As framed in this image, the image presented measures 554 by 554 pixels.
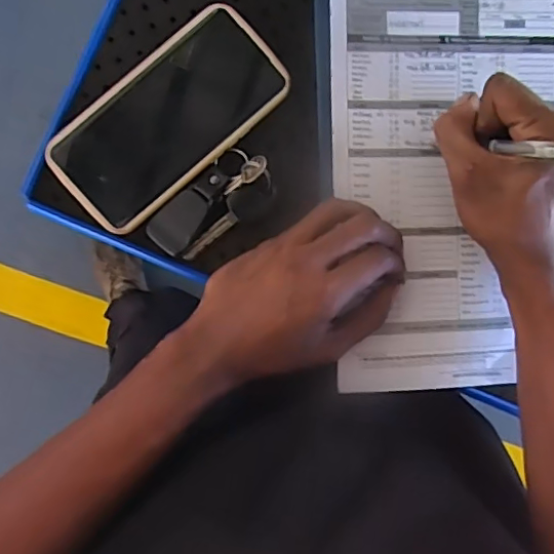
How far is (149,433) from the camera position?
359 mm

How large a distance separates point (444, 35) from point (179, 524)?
0.353 meters

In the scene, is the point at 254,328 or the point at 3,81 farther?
the point at 3,81

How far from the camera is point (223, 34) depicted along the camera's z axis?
0.482 m

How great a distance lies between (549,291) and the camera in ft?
1.151

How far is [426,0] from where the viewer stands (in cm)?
38.4

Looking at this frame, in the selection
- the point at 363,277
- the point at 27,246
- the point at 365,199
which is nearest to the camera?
the point at 363,277

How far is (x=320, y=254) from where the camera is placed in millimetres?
349

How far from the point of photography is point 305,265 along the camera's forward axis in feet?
1.129

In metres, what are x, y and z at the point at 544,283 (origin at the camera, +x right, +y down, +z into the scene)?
(0.169, 0.004, 0.352)

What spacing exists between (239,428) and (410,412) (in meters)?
0.138

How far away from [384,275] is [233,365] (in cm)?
11.3

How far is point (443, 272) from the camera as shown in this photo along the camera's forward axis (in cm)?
41.5

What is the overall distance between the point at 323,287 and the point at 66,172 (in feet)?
0.641

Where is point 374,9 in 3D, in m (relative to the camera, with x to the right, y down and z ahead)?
(0.068, -0.185, 0.383)

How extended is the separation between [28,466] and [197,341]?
4.74 inches

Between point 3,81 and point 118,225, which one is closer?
point 118,225

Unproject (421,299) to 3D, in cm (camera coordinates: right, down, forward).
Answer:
(10.6, 1.6, 41.5)

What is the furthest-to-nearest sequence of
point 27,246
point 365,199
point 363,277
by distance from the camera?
1. point 27,246
2. point 365,199
3. point 363,277

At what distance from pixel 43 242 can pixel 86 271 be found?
0.116m

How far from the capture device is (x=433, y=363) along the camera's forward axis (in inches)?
16.20

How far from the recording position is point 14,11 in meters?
1.347

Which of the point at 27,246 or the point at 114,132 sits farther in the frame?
the point at 27,246
